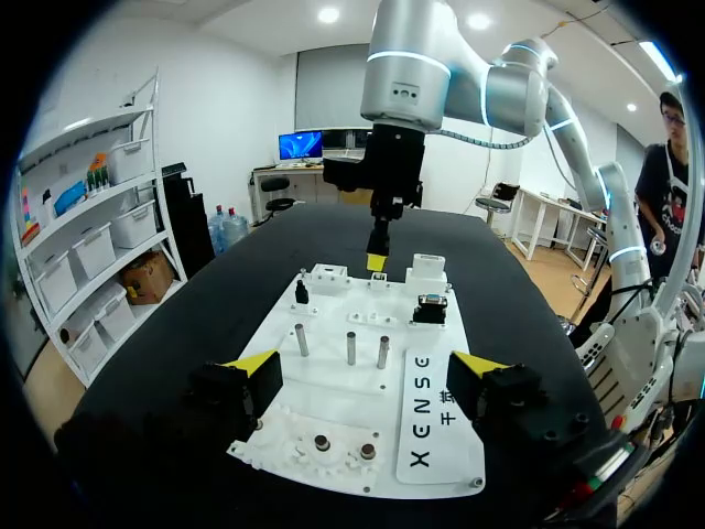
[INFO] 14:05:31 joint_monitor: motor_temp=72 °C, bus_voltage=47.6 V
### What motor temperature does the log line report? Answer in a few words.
72 °C

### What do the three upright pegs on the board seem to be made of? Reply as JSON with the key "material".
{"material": "metal"}

### What's the straight distance from pixel column 469, row 370 over to the board at column 364, row 431? Reply in plain English.
The estimated distance from the board at column 364, row 431 to pixel column 469, row 370 is 117 millimeters.

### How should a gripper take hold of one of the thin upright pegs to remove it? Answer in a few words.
Grip its sides, lift straight up

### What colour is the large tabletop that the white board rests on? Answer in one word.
Black

